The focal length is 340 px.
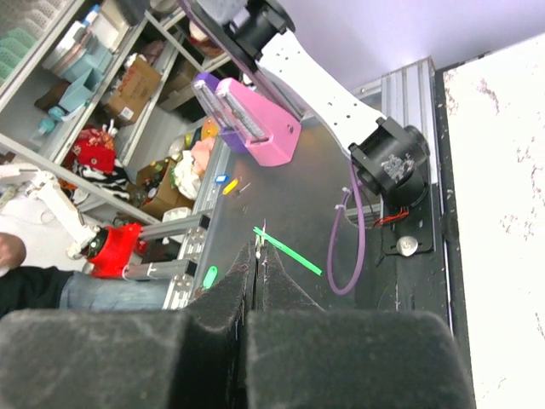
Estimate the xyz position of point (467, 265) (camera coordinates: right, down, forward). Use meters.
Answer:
(0.243, 0.075, 0.419)

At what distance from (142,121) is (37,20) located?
76.2cm

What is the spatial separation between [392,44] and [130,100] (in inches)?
73.16

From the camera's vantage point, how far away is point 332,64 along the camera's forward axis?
688 millimetres

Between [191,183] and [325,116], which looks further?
[191,183]

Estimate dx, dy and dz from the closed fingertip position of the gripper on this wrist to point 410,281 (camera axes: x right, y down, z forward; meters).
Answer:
(0.190, 0.082, 0.302)

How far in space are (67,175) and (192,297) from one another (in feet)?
4.562

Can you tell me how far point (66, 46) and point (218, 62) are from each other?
96.1 centimetres

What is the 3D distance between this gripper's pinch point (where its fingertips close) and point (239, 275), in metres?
0.044

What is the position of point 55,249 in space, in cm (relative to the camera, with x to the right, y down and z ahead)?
(-129.1, 25.2, 195.0)

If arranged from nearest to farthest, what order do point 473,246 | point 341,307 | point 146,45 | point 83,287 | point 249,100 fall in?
point 473,246, point 341,307, point 249,100, point 83,287, point 146,45

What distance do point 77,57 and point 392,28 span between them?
187.7 centimetres

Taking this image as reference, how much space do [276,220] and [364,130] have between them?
0.299 metres

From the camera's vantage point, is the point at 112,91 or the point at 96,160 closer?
the point at 96,160

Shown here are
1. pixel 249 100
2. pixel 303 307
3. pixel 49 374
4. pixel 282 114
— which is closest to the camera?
pixel 49 374

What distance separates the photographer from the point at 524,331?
0.354 meters

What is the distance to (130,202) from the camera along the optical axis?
6.575 feet

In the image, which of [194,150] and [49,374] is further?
[194,150]

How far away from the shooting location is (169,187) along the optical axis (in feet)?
6.729

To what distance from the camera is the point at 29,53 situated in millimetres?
1684

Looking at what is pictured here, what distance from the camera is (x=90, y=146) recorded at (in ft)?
5.817

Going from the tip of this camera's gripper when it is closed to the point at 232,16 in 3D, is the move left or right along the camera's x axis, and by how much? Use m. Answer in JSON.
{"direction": "left", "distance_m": 0.049}

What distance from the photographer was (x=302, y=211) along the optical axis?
2.076 ft

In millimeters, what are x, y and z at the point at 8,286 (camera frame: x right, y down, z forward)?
(-710, 215, 882)

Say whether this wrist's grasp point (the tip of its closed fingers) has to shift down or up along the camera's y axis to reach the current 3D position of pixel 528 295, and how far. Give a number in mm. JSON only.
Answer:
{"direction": "down", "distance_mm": 79}

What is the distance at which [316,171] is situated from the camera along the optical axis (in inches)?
26.13

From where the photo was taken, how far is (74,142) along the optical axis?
177.1 cm
